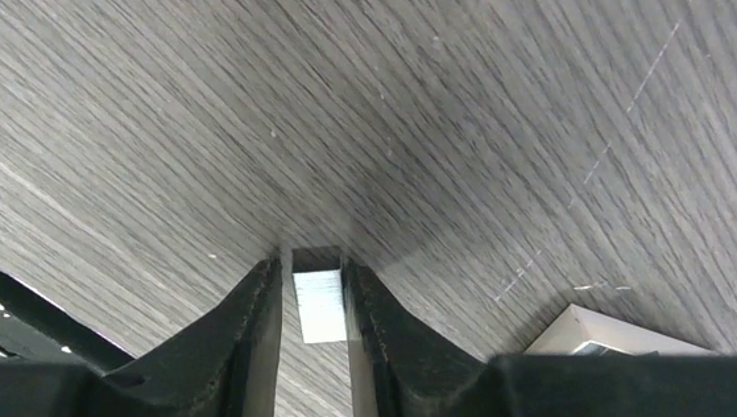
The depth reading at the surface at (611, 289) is 16.0cm.
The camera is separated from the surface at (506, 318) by 16.5cm.
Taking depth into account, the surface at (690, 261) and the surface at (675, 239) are 1.0cm apart.
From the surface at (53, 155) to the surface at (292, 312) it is 7.3cm.
